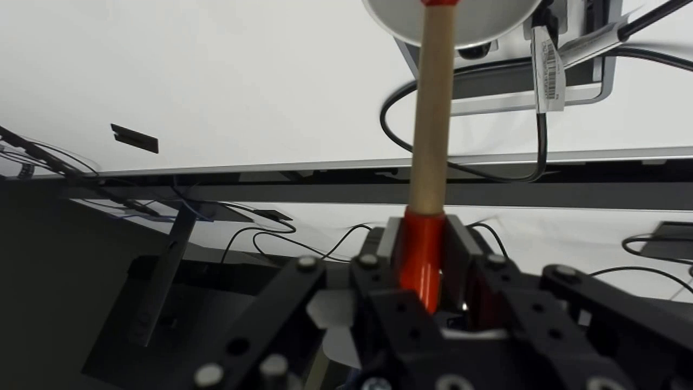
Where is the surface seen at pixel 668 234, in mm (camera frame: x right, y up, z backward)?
(489, -59, -602)

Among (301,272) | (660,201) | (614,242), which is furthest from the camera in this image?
(614,242)

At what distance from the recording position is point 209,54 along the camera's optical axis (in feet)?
1.403

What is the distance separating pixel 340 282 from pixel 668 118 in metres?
0.416

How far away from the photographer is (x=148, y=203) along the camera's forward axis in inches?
46.41

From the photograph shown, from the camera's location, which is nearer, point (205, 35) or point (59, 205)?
point (205, 35)

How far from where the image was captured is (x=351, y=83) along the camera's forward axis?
429 mm

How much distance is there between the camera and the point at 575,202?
59.0cm

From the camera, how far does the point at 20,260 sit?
45.18 inches

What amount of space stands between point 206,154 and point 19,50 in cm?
28.8

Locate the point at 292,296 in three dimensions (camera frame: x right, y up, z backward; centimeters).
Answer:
(-1.4, -2.7, -10.6)

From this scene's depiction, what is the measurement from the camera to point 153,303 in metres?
1.057

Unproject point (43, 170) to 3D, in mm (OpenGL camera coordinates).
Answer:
(-769, 62, -1012)

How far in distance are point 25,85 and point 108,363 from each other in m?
0.843

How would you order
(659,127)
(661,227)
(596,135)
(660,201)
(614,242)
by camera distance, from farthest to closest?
1. (614,242)
2. (661,227)
3. (660,201)
4. (596,135)
5. (659,127)

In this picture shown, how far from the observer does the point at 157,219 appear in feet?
4.341

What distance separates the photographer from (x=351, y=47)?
373 millimetres

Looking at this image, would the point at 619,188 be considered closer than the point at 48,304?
Yes

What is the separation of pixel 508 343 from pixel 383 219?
761mm

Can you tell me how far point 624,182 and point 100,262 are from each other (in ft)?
4.790

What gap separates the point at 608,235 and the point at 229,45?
2.175 feet

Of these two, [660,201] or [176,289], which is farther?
[176,289]

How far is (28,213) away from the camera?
1174 millimetres
